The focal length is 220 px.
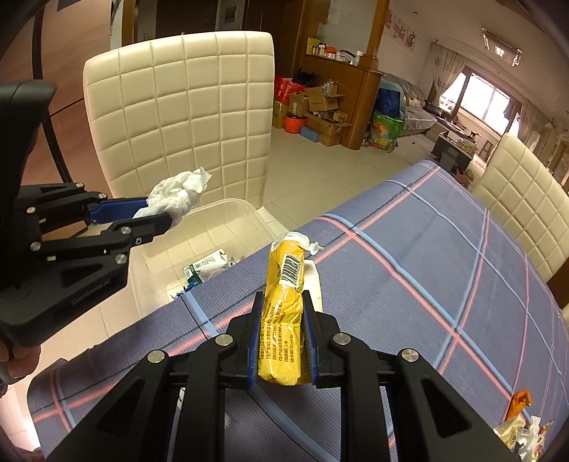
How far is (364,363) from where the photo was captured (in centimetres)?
6.2

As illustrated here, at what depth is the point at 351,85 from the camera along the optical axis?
68.72 inches

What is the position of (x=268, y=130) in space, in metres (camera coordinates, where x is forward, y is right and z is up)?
(0.497, -0.038, 0.240)

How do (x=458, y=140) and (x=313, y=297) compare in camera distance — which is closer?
(x=313, y=297)

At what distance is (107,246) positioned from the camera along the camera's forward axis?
0.315 ft

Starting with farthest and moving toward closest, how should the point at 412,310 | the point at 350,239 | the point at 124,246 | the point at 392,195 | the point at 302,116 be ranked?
1. the point at 302,116
2. the point at 392,195
3. the point at 350,239
4. the point at 412,310
5. the point at 124,246

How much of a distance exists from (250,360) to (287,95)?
94.63 inches

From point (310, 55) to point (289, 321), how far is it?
2636mm

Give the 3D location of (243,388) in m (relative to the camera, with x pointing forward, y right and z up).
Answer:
(0.062, -0.014, -0.054)

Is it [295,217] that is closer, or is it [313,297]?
[313,297]

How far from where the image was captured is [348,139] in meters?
2.10

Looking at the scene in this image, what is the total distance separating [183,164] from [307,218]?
100.2 cm

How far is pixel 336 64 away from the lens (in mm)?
1724

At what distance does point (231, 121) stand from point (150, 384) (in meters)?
0.48

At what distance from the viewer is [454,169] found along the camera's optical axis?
230.3cm

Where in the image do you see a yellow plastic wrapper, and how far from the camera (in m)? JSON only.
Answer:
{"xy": [282, 314], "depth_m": 0.097}

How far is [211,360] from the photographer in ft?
0.21

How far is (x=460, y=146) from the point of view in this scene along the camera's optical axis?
2.18m
